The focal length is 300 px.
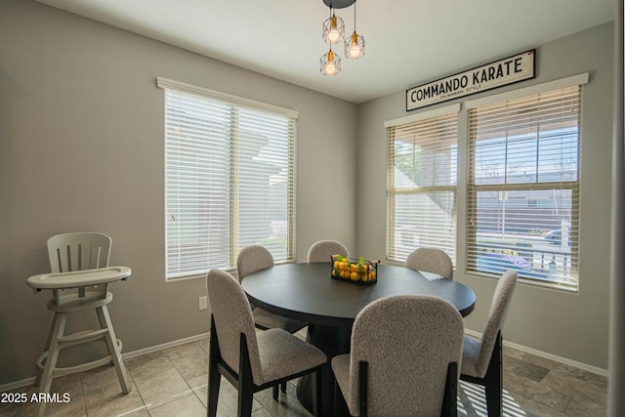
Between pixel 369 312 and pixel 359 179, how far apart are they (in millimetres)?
3418

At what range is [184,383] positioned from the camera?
220 centimetres

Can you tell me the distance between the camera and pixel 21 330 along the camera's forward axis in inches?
83.7

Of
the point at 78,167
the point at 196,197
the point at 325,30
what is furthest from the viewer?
the point at 196,197

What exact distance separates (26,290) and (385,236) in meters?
3.53

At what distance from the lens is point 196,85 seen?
2889 millimetres

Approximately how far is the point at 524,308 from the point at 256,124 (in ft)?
10.5

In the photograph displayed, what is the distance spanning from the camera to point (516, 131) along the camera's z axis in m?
2.87

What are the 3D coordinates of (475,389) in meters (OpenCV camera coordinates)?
(1.18, 1.31, 2.19)

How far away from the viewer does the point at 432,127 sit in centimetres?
353

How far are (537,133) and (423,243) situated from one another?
5.24ft

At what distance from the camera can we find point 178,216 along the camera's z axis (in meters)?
2.82

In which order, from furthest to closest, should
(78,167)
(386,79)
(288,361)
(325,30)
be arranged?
(386,79), (78,167), (325,30), (288,361)

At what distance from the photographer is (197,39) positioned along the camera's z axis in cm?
265

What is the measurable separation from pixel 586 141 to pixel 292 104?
282cm

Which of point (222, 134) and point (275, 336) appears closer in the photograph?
point (275, 336)

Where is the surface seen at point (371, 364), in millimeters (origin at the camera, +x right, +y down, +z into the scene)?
(213, 564, 1088)

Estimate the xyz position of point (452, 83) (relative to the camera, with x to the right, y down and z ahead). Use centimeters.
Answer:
(152, -135, 327)

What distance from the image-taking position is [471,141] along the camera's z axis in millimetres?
3182

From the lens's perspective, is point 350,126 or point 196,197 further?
point 350,126

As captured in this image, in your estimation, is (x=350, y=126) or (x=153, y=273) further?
(x=350, y=126)

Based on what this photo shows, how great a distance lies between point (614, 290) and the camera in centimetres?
63

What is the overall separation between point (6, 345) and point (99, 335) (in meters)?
0.69
